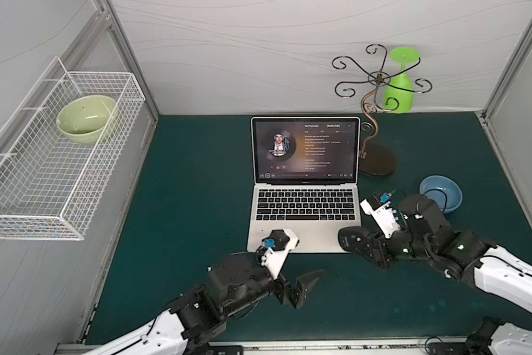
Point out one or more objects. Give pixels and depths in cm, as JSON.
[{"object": "white wire basket", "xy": [48, 170], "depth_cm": 69.9}, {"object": "green bowl", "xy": [83, 120], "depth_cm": 74.9}, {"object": "dark metal cup stand", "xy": [376, 160], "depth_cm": 110.6}, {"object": "green plastic goblet", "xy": [398, 94], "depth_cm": 98.0}]
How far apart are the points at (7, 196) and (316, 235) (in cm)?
67.5
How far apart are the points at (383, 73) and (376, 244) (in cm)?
42.6
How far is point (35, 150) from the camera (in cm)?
68.5
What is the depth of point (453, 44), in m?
1.07
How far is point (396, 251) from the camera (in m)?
0.70
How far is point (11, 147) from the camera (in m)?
0.63
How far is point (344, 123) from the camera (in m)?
0.98
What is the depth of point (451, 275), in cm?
57.9
